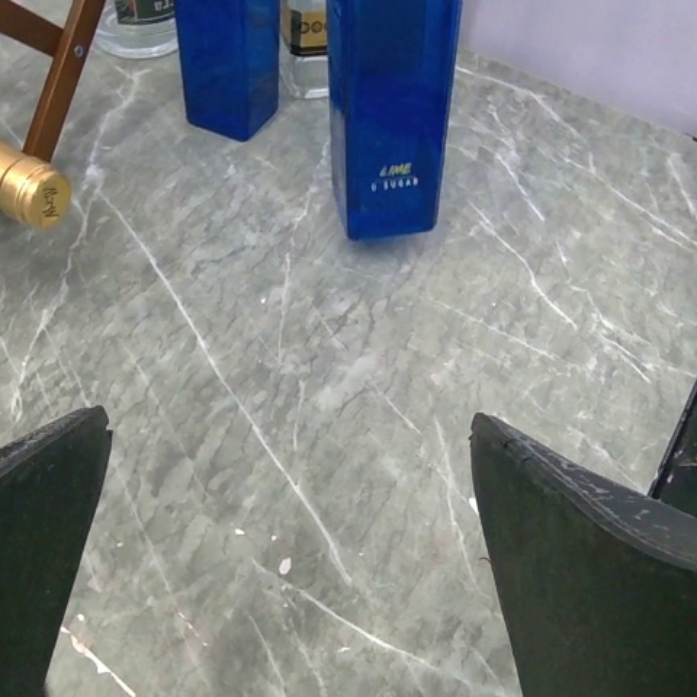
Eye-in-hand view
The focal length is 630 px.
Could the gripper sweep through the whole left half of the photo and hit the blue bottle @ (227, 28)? yes
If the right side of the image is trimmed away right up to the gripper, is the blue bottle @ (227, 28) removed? no
